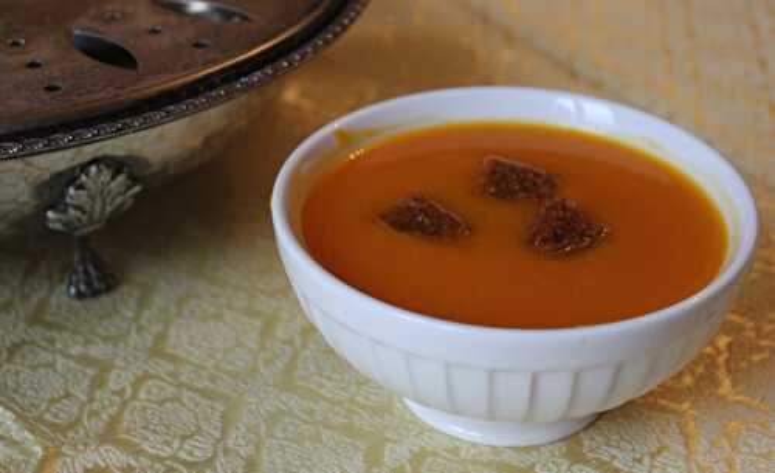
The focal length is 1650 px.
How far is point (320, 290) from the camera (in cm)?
47.4
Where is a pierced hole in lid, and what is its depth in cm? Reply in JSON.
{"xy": [104, 50], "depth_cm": 56.8}
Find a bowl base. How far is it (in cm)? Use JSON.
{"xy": [498, 428], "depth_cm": 50.0}
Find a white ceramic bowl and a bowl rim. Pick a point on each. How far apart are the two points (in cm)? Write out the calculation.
White ceramic bowl: pixel (490, 357), depth ≈ 45.3 cm
Bowl rim: pixel (465, 327), depth ≈ 44.9 cm
Difference across the image ≈ 1.1 cm
Depth difference = 45.3 − 44.9 = 0.4 cm
Straight-line distance = √(difference across the image² + depth difference²) = √(1.1² + 0.4²) = 1.2 cm
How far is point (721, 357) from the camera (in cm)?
53.9
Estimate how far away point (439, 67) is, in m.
0.729
